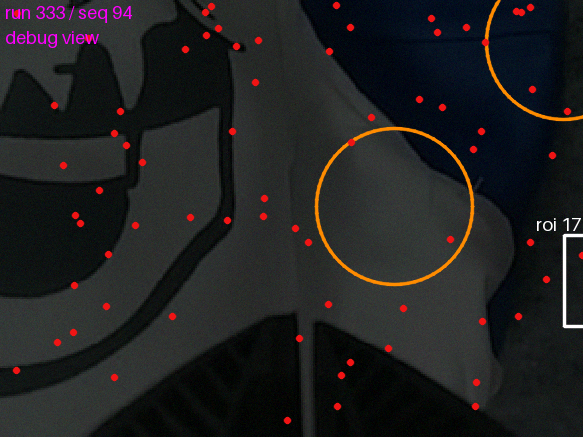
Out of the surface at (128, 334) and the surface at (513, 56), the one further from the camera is the surface at (513, 56).
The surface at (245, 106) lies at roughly 207 mm from the camera.
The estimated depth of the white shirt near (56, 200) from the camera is 185 mm.
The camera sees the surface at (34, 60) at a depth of 191 mm.
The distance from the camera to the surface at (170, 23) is 198 mm.
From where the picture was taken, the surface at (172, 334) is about 187 mm away.
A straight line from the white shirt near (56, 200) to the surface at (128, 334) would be 28 mm long.
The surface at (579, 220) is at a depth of 258 mm.
